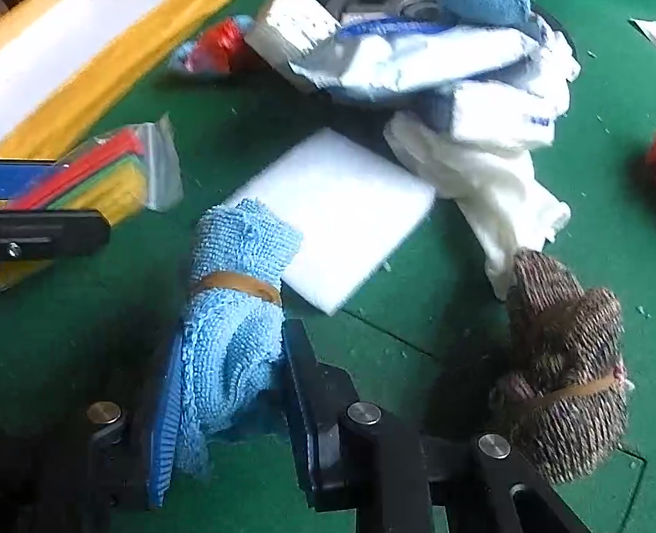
Q: Looking at this photo, what's the depth of the point at <331, 198>? Reply in plain English.
A: Around 20.3 centimeters.
Q: Is the point at <167, 376> nearer the camera than the blue towel at <236, 317> is? Return a boolean.
A: true
Q: Is the point at <132, 290> at a shallower depth than the point at <244, 395>? Return a boolean.
A: false
Q: distance camera the point at <529, 144>
Reply in plain English.
A: It's about 17.2 centimeters away.
Q: Judging from the image, how far is the point at <244, 395> from the blue towel at <236, 317>? Reply in plain English.
A: I get 2.3 centimeters.
Q: Is the gap between the camera and the point at <264, 21> smaller than 40 centimeters? Return a boolean.
A: true
Q: How far away from the viewer does the point at <468, 171> sit? Reply in plain English.
A: The point at <468, 171> sits about 18.3 centimeters away.
